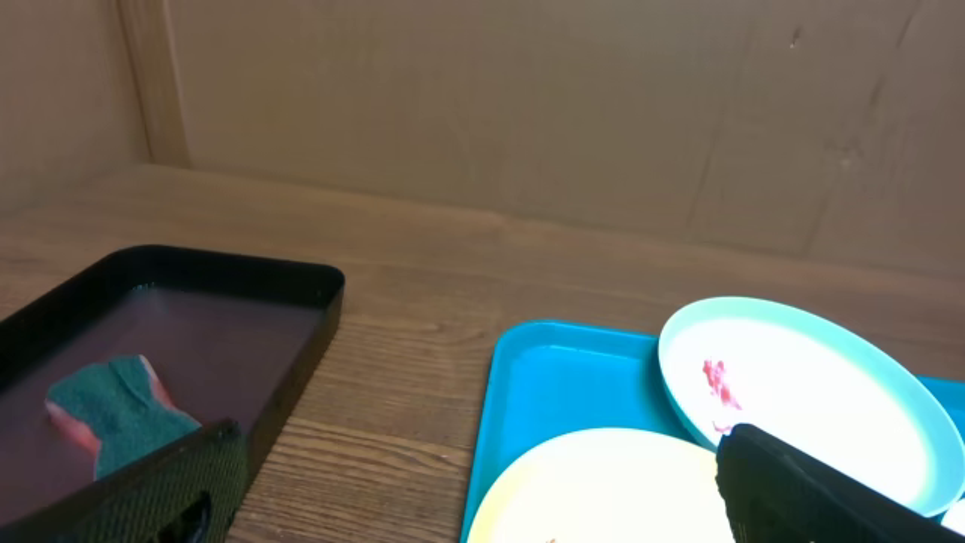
Test item: indicate whether the tray near (575, 374) is located left or right of the gripper. right
What's the fingertip-to-target distance if the target is the sponge, in centimeters? Round it. 27
How far does the arm still need to advance before the fingertips are even with the tray near (575, 374), in centimeters? Round it. 22
